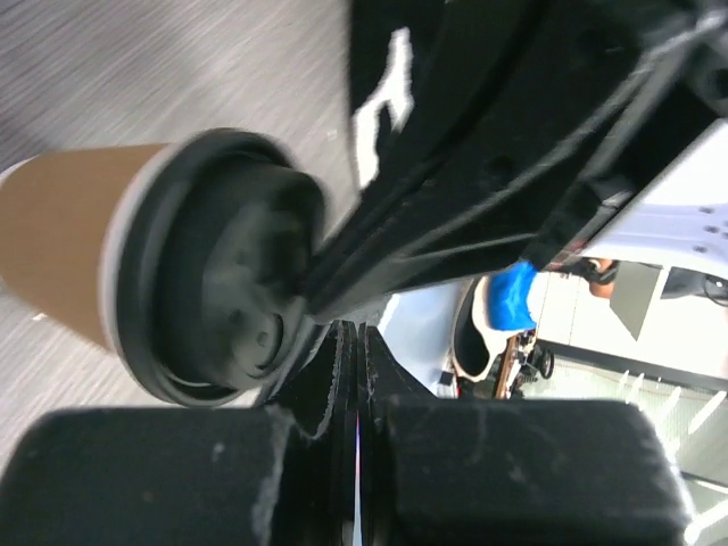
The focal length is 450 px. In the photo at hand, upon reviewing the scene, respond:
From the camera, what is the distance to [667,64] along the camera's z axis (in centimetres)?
8.7

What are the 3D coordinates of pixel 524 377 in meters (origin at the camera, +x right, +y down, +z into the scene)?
(1.370, 0.872, 3.817)

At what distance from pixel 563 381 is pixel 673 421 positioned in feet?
2.90

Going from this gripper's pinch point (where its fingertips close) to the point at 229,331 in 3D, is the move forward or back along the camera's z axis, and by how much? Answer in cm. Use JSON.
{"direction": "back", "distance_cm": 2.5}

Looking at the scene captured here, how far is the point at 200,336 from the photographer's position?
0.380 feet

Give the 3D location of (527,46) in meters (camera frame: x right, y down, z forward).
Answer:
(0.037, -0.053, 0.102)

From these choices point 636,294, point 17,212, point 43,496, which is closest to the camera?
point 43,496

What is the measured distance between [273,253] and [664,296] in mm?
1179

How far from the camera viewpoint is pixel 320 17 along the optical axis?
1.056 ft

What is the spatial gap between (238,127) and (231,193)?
166mm

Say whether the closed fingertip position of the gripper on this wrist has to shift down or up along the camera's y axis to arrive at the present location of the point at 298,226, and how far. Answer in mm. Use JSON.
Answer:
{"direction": "up", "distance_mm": 34}

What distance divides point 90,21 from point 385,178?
0.15 m

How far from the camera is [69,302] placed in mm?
123

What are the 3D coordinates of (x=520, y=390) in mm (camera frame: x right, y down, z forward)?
(1360, 1010, 3900)

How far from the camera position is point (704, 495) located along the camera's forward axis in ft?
11.49

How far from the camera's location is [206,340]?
11.7 cm

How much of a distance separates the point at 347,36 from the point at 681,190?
0.31 metres

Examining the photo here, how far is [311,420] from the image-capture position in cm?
6.9

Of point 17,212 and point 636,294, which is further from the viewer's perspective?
point 636,294

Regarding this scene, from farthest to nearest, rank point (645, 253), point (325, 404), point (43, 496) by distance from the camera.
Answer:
point (645, 253), point (325, 404), point (43, 496)

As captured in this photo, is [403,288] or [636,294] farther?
[636,294]

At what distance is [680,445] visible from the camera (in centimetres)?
356.9

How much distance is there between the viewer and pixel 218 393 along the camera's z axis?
0.14 meters

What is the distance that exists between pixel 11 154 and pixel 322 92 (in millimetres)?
226

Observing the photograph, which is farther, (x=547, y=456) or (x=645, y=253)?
(x=645, y=253)

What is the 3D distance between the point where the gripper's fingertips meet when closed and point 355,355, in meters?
0.04

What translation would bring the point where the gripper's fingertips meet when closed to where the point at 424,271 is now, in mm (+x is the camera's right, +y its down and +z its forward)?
(25, -20, 15)
